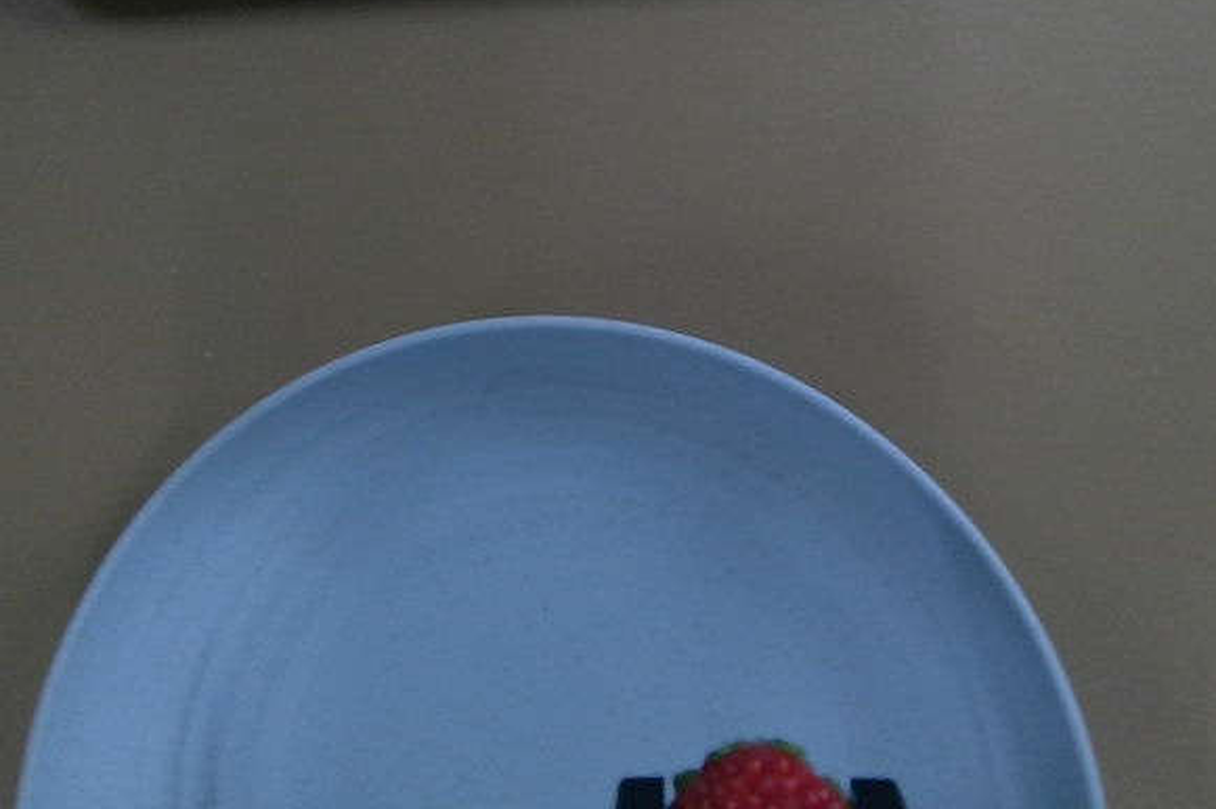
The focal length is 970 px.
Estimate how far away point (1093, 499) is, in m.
0.23
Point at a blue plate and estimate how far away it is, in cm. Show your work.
Pixel: (506, 562)
Edge pixels: (105, 563), (999, 563)
Span in the image = 999 − 105 = 894 px
Actual span ≈ 19.1 cm
Depth = focal length × actual span / span in the image = 970 × 19.1 / 894 = 20.7 cm
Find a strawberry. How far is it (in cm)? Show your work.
Pixel: (743, 776)
Edge pixels: (678, 775), (818, 775)
Span in the image = 818 − 678 = 140 px
Actual span ≈ 1.9 cm
Depth = focal length × actual span / span in the image = 970 × 1.9 / 140 = 13.2 cm
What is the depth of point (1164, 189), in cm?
23.1
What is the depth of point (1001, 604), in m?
0.20
